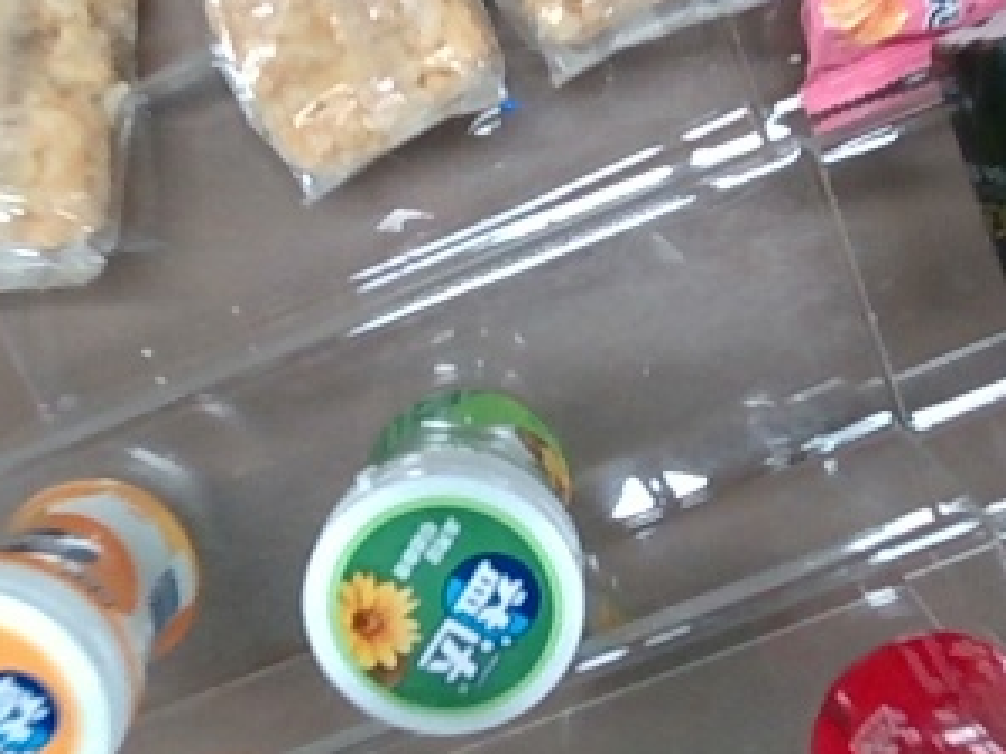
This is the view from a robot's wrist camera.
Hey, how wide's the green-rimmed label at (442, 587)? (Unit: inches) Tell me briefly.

From the image, the width of the green-rimmed label at (442, 587) is estimated at 1.7 inches.

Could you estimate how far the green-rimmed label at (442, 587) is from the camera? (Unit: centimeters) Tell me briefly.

The distance between the lens and the green-rimmed label at (442, 587) is 25.0 centimeters.

